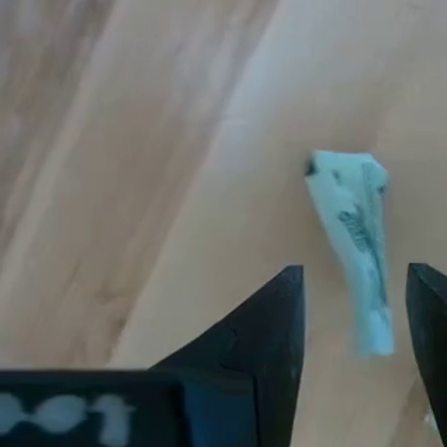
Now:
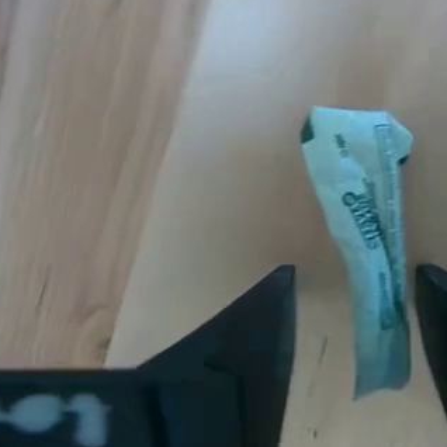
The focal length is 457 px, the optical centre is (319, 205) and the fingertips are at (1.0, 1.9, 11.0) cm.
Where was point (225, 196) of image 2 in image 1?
[238, 209]
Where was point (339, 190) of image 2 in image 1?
[336, 210]
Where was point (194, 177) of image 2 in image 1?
[216, 193]
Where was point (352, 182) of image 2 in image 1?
[345, 204]
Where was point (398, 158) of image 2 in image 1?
[377, 187]
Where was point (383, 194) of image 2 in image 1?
[368, 213]
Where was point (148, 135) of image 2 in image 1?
[184, 156]
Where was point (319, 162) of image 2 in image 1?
[320, 189]
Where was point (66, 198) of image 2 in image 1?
[107, 200]
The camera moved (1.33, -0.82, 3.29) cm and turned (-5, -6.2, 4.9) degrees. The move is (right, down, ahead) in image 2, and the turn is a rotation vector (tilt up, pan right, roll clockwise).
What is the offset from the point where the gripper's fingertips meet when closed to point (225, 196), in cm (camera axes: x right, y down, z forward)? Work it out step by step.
Same point in image 1: (238, 209)
Lens distortion: small
With the camera's turn undone = (238, 209) rotated by (5, 6.2, -4.9) degrees = (287, 174)
Disparity in x = 287 − 225 = 62 px
Pixels from centre = 287 − 319 = -32 px
Depth = (focal length × move right − pixels from centre × move ahead) ÷ disparity = (457 × 1.33 − (-32) × 3.29) ÷ 62 = (607.81 − (-105.28)) ÷ 62 = 713.09 ÷ 62 = 11.5 cm
Right of the camera = (x − centre x) × depth ÷ focal length = (225 − 319) × 11.5 ÷ 457 = -2.4 cm
Down from the camera = (y − centre y) × depth ÷ focal length = (196 − 205) × 11.5 ÷ 457 = -0.2 cm
Offset = (right, down, depth) − fingertips = (-2.4, -0.2, 11.5) − (1.0, 1.9, 11.0) = (-3.4, -2.1, 0.5) cm
Would closing now pinch that exact spot? no
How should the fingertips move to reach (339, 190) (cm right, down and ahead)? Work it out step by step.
Same point in image 1: (336, 210)
Lens distortion: small
With the camera's turn undone = (336, 210) rotated by (5, 6.2, -4.9) degrees = (385, 166)
Disparity in x = 385 − 339 = 46 px
Pixels from centre = 385 − 319 = 66 px
Depth = (focal length × move right − pixels from centre × move ahead) ÷ disparity = (457 × 1.33 − 66 × 3.29) ÷ 46 = (607.81 − 217.14) ÷ 46 = 390.67 ÷ 46 = 8.5 cm
Right of the camera = (x − centre x) × depth ÷ focal length = (339 − 319) × 8.5 ÷ 457 = 0.4 cm
Down from the camera = (y − centre y) × depth ÷ focal length = (190 − 205) × 8.5 ÷ 457 = -0.3 cm
Offset = (right, down, depth) − fingertips = (0.4, -0.3, 8.5) − (1.0, 1.9, 11.0) = (-0.6, -2.2, -2.5) cm
Would closing now pinch that exact spot? no
